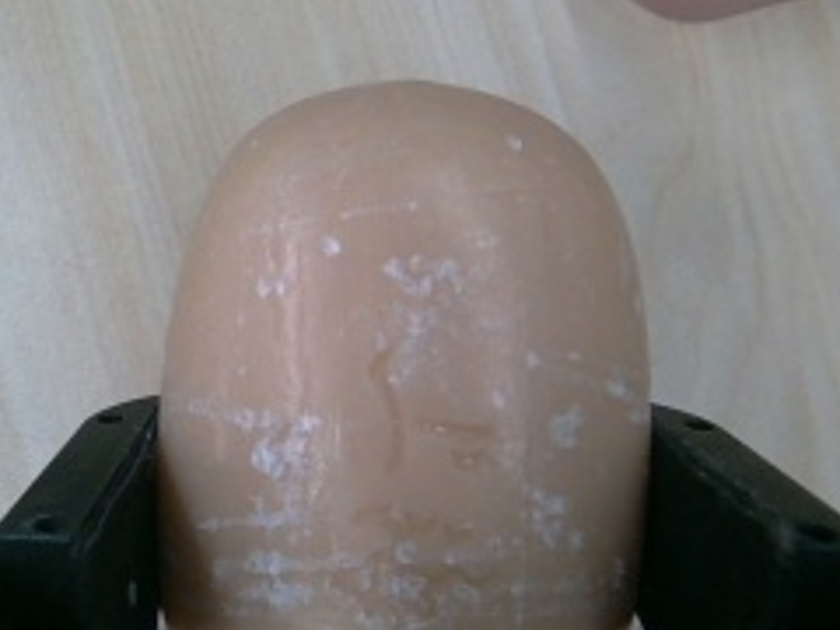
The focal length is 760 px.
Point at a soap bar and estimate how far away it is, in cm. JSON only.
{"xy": [404, 411], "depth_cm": 7.2}
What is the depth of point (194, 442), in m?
0.079
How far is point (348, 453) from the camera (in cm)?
7.3
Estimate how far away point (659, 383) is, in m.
0.152
